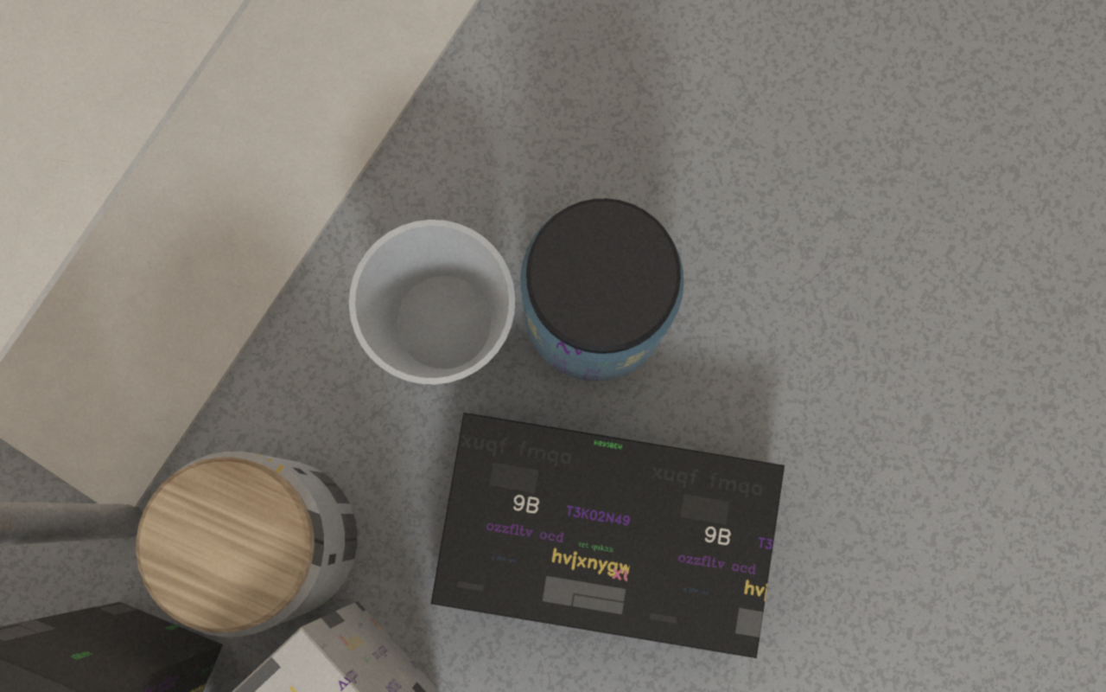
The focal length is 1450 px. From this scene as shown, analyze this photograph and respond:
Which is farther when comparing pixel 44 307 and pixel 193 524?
pixel 44 307

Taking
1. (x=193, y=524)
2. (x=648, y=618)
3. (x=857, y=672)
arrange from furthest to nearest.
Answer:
(x=857, y=672) → (x=648, y=618) → (x=193, y=524)

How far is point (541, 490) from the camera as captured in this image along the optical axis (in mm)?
715

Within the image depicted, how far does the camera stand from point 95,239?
30.74 inches

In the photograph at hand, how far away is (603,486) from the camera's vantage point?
71.6cm

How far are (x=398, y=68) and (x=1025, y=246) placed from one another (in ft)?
1.165

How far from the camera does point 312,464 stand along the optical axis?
2.536ft

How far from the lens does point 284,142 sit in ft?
2.582

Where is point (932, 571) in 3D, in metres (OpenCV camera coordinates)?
(0.201, 0.119, 0.767)

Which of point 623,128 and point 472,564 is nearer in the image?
point 472,564

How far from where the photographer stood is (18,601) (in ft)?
2.509

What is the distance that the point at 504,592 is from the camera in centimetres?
71.0

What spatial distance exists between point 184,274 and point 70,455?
0.113m

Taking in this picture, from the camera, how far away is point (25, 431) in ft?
2.523

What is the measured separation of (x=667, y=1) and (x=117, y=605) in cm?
43.9

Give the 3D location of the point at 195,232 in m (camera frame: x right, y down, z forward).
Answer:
(-0.193, -0.061, 0.781)

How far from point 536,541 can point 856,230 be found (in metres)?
0.247

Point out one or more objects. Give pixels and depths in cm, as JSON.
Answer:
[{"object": "box", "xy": [608, 535], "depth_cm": 71.3}, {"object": "cup", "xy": [432, 302], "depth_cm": 77.9}]
